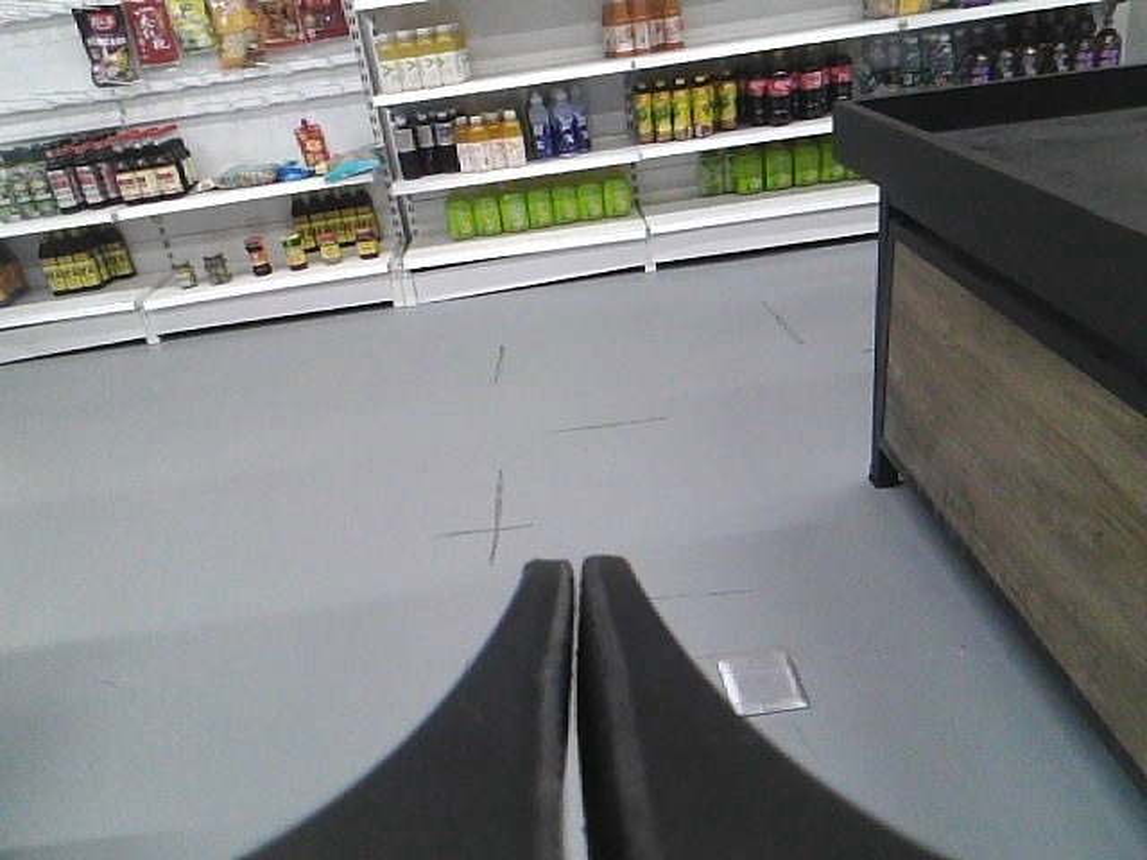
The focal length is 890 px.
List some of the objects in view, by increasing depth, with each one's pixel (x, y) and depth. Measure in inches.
1. black and wood counter: [1011, 386], 47.1 in
2. white metal shelf: [431, 251], 129.8 in
3. green bottle: [486, 210], 129.9 in
4. green bottle: [590, 197], 130.0 in
5. green bottle: [807, 156], 130.1 in
6. green bottle: [565, 201], 130.1 in
7. green bottle: [617, 197], 130.1 in
8. green bottle: [461, 215], 130.2 in
9. green bottle: [540, 210], 130.4 in
10. green bottle: [778, 169], 130.9 in

